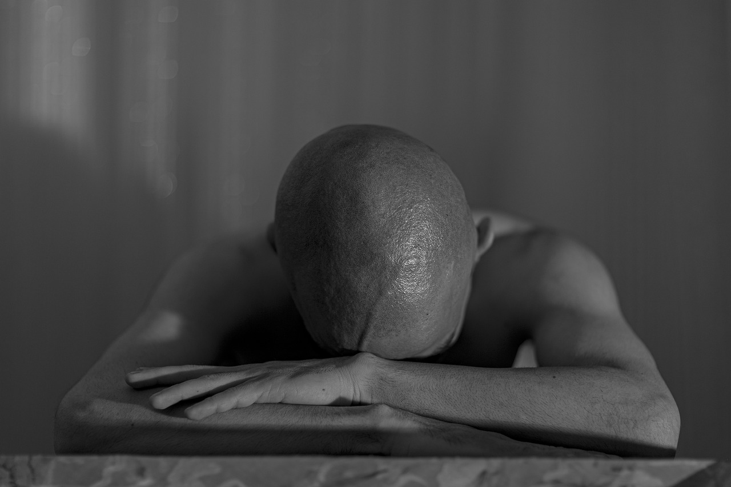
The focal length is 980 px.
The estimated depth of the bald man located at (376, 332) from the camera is 79.4 cm.
